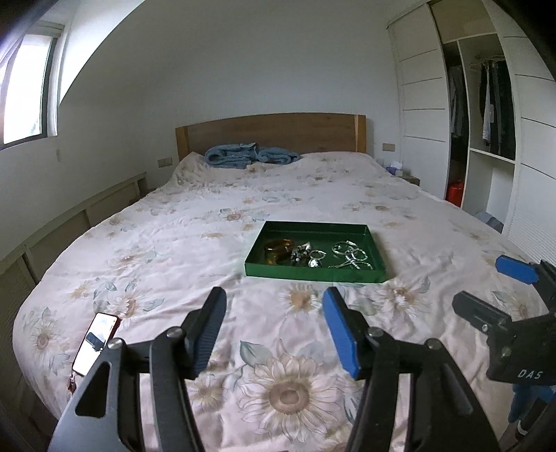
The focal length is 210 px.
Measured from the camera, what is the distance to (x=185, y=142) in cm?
179.6

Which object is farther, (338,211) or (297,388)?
(338,211)

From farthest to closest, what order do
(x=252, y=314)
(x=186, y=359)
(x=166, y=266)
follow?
1. (x=166, y=266)
2. (x=252, y=314)
3. (x=186, y=359)

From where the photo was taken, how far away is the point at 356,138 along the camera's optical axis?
6.084ft

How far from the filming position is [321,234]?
0.606 m

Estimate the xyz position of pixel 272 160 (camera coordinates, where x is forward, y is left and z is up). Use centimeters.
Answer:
(162.3, 2.0, 57.8)

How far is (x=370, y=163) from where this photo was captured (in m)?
1.523

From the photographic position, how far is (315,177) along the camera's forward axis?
1329mm

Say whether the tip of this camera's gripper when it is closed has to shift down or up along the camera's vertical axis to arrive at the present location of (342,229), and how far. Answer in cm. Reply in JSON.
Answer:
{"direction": "up", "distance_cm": 4.6}

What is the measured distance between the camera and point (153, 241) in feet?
2.051

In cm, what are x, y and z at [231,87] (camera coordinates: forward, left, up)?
(167.1, 42.5, 140.3)

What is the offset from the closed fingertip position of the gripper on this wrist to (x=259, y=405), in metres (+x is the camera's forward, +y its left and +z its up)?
(0.075, 0.021, -0.183)

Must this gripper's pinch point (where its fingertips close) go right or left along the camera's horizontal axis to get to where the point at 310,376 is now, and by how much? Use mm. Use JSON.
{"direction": "right", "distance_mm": 47}

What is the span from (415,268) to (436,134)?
174.1 cm

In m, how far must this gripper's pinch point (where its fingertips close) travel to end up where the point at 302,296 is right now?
0.277

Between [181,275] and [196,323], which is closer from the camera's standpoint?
[196,323]

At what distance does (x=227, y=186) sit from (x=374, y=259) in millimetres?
996

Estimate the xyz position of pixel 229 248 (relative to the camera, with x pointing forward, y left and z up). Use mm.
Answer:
(564, 123, -38)

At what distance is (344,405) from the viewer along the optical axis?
0.191 m

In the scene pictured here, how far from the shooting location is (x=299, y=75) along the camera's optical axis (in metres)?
1.646

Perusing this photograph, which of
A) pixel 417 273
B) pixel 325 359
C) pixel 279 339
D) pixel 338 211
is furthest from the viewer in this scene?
pixel 338 211

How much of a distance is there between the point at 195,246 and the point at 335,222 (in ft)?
1.435

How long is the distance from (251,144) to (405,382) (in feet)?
5.704

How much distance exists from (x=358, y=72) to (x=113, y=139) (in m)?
2.445

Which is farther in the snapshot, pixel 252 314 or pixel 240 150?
pixel 240 150

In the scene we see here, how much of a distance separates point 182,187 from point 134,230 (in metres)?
0.703

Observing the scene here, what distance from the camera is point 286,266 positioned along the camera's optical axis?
0.428m
